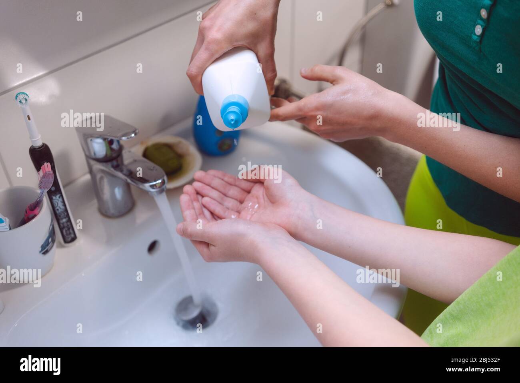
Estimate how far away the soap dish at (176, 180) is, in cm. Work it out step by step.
Edge pixels: (149, 138), (189, 182)
Physical size parallel to the image plane ≈ 9.3 cm
Apparent size = √((189 − 149)² + (182 − 138)²) = 59 px
Focal length ≈ 470 px
Depth = focal length × physical size / apparent size = 470 × 9.3 / 59 = 74.1 cm
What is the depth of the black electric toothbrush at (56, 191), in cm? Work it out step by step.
Edge pixels: (20, 92), (70, 243)
Physical size parallel to the image plane ≈ 19.5 cm
Apparent size = √((70 − 20)² + (243 − 92)²) = 159 px
Depth = focal length × physical size / apparent size = 470 × 19.5 / 159 = 57.6 cm
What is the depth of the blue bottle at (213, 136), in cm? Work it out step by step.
Edge pixels: (194, 112), (234, 150)
Physical size parallel to the image plane ≈ 8.9 cm
Apparent size = √((234 − 194)² + (150 − 112)²) = 55 px
Depth = focal length × physical size / apparent size = 470 × 8.9 / 55 = 76.1 cm
